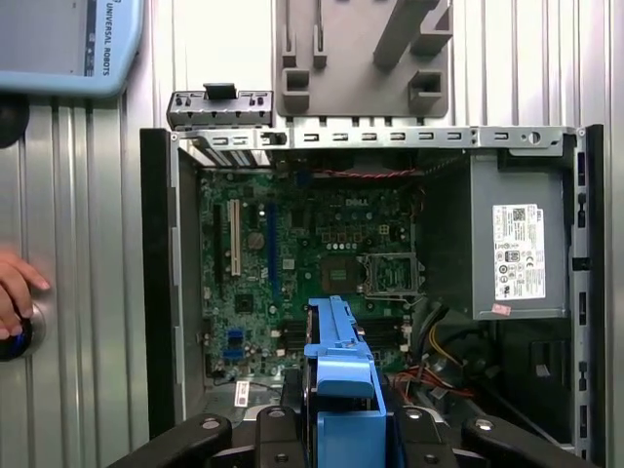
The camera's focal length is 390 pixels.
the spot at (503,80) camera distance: 47.3cm.
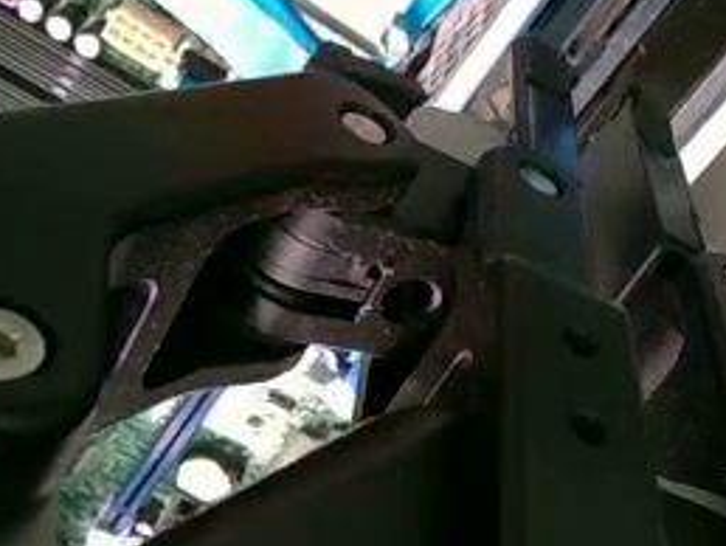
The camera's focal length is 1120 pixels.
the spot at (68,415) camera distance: 7.2cm.
